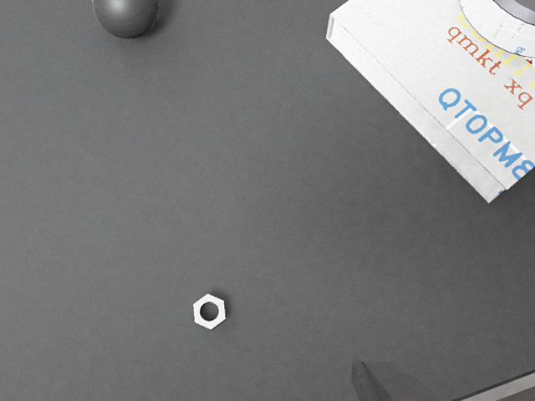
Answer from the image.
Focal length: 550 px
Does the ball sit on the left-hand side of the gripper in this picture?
Yep.
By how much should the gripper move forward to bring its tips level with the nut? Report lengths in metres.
The approach depth from the fingertips to the nut is about 0.177 metres.
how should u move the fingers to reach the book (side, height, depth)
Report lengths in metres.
Relative to the jaws and in their own frame, the book is 0.143 metres right, 0.055 metres up and 0.207 metres forward.
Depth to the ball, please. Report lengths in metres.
In this image, the depth of the ball is roughly 0.319 metres.
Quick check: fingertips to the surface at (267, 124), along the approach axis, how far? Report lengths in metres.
The along-axis distance from the fingertips to the surface at (267, 124) works out to 0.233 metres.
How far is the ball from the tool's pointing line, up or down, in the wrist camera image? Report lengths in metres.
In the eye-in-hand camera, the up/down gap between the gripper's aim and the ball is 0.094 metres up.
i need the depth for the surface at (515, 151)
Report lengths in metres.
The camera sees the surface at (515, 151) at a depth of 0.292 metres.
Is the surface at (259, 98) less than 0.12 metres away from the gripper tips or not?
Nope.
